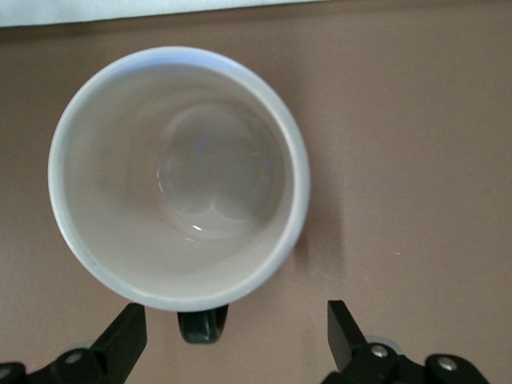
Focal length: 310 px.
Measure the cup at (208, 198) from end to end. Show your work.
True size ~ 9.7 cm
Endpoints: (68, 104), (288, 252)
Apparent size = sqrt((288 - 68)**2 + (252 - 104)**2) = 265 px
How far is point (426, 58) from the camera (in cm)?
18.6
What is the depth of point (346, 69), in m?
0.188
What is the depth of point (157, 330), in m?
0.213
